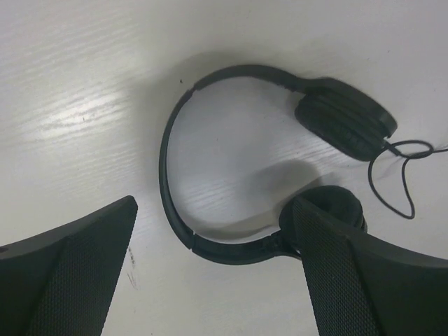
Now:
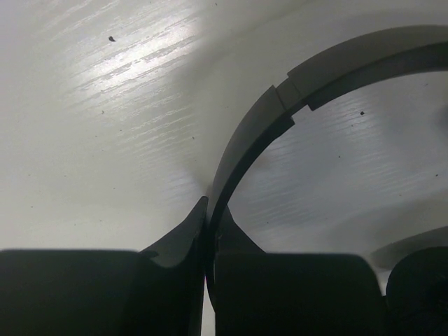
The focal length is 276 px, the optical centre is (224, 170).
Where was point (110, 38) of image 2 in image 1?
[180, 80]
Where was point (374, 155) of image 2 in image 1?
[315, 153]
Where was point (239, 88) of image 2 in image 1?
[245, 111]
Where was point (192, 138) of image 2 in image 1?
[217, 139]
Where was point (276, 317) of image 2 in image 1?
on the gripper
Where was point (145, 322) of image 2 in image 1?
on the gripper
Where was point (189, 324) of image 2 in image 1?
on the gripper
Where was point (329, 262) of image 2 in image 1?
on the gripper
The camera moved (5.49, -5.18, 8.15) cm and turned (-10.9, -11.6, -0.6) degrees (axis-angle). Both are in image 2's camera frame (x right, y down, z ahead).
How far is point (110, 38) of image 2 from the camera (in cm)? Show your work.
Same point in image 1: (180, 80)
Lens distortion: small
With the camera's turn undone = (180, 80) rotated by (10.9, 11.6, 0.6) degrees = (236, 18)
Disparity in x = 236 - 110 = 126 px
Pixels from centre = 236 - 224 = 12 px
Depth = (focal length * move right - pixels from centre * move ahead) / disparity = (276 * 5.49 - 12 * 8.15) / 126 = (1515.24 - 97.8) / 126 = 1417.44 / 126 = 11.2 cm
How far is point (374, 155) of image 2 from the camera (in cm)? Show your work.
Same point in image 1: (315, 153)
Lens distortion: small
With the camera's turn undone = (315, 153) rotated by (10.9, 11.6, 0.6) degrees = (387, 96)
Disparity in y = 96 - 155 = -59 px
Pixels from centre = 96 - 170 = -74 px
Depth = (focal length * move down - pixels from centre * move ahead) / disparity = (276 * (-5.18) - (-74) * 8.15) / (-59) = (-1429.68 - (-603.1)) / (-59) = -826.58 / (-59) = 14.0 cm
